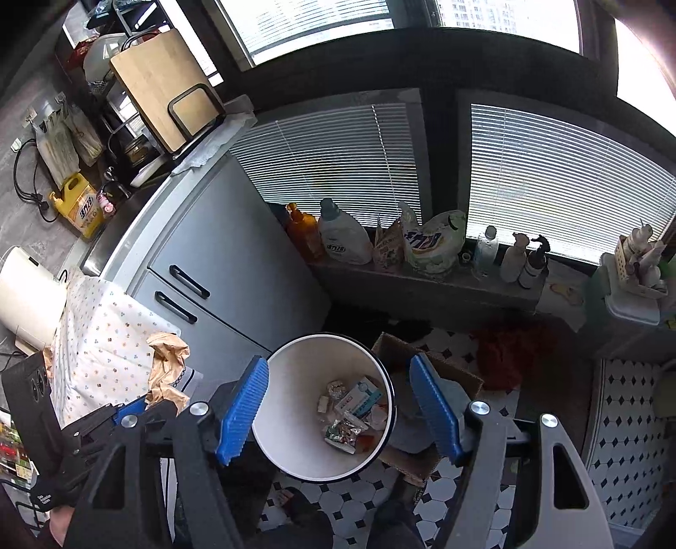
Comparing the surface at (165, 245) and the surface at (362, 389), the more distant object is the surface at (362, 389).
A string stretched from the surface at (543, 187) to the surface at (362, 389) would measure 65.8 centimetres.
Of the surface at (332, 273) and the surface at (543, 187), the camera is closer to the surface at (543, 187).
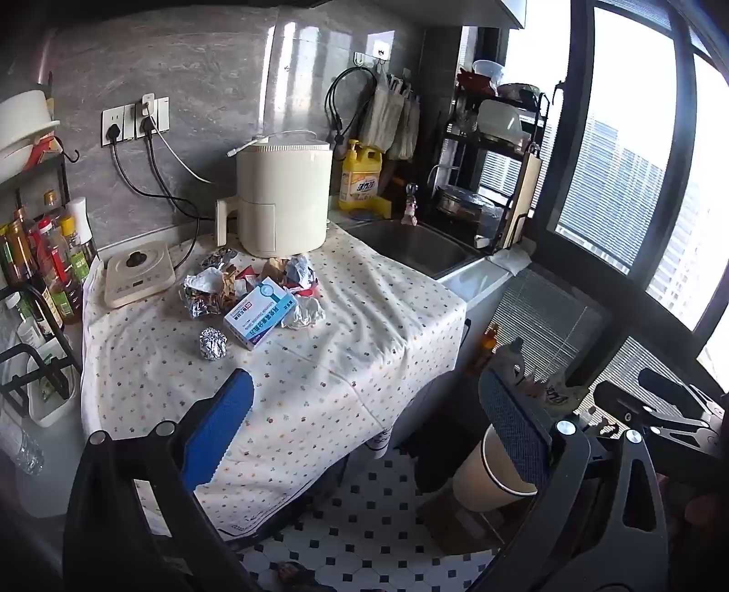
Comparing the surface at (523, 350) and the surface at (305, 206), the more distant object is the surface at (523, 350).
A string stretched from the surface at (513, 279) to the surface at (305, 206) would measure 84.1 centimetres.
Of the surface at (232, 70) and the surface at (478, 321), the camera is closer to the surface at (232, 70).
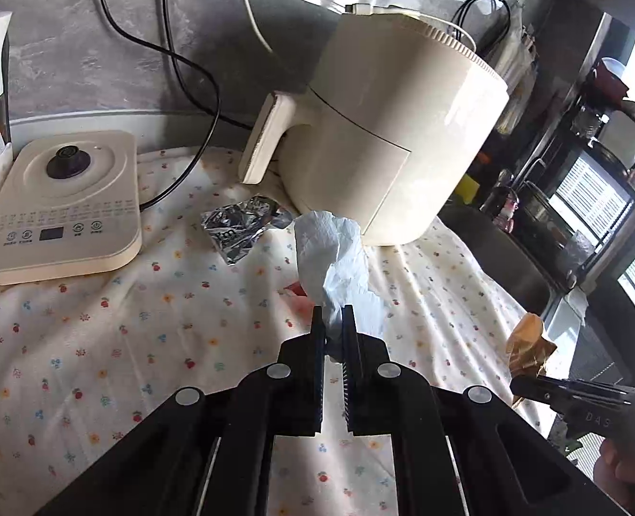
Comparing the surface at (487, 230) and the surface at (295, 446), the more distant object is the surface at (487, 230).
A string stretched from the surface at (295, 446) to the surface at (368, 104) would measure 28.3 centimetres.
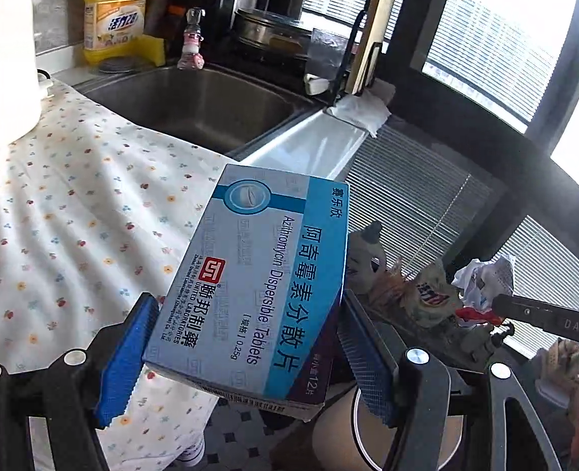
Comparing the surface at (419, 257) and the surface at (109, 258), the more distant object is the surface at (419, 257).
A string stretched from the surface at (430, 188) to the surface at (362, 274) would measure 32.9 centimetres.
